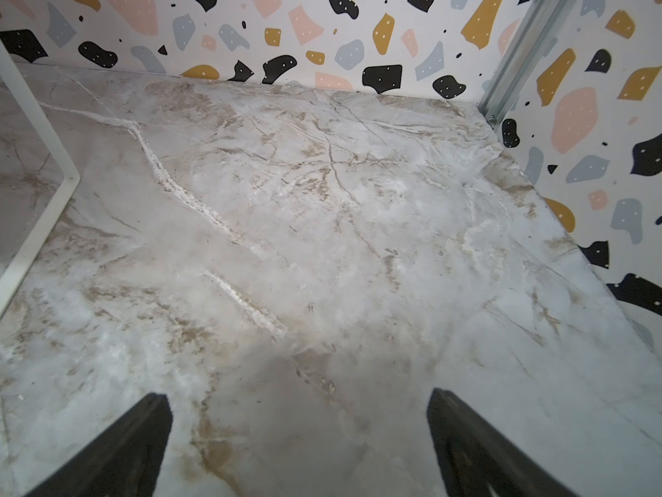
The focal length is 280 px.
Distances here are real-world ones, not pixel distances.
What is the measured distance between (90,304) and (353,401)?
16.5cm

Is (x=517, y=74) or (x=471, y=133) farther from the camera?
(x=517, y=74)

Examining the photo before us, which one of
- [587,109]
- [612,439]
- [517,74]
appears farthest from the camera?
[517,74]

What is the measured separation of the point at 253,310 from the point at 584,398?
0.20m

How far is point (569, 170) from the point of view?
0.34m

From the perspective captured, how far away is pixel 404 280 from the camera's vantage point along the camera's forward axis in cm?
20.7

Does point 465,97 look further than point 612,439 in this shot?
Yes

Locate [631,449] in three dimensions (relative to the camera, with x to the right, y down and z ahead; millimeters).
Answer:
(157, 99, 167)

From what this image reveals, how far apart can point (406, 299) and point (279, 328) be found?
8.9 cm

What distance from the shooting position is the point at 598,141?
1.047 feet

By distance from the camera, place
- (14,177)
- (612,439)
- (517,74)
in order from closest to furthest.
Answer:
(612,439) → (14,177) → (517,74)

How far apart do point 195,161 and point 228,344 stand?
0.17 meters

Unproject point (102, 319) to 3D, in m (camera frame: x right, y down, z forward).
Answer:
(-0.136, 0.040, 0.151)

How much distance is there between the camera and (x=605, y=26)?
318 millimetres

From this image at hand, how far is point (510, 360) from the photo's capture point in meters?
0.18

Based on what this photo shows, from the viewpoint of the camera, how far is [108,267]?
171 mm

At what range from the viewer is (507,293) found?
21.6 cm

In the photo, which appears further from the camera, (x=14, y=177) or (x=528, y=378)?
(x=14, y=177)

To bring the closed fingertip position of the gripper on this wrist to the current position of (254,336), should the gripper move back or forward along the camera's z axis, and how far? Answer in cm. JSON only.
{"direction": "forward", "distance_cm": 6.8}

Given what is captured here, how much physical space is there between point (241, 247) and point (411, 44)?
0.34 metres

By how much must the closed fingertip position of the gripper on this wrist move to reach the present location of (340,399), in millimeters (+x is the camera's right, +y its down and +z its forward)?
(14, 26, 58)

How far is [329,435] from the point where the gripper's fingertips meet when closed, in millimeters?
61

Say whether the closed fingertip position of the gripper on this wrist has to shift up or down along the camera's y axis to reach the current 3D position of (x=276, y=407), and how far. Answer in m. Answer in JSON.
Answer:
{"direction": "down", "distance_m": 0.028}

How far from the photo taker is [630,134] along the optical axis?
29.4 centimetres

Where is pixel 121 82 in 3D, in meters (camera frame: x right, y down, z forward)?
(-0.257, -0.190, 0.312)

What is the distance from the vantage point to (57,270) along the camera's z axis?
16.4 centimetres

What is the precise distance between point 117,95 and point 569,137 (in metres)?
0.52
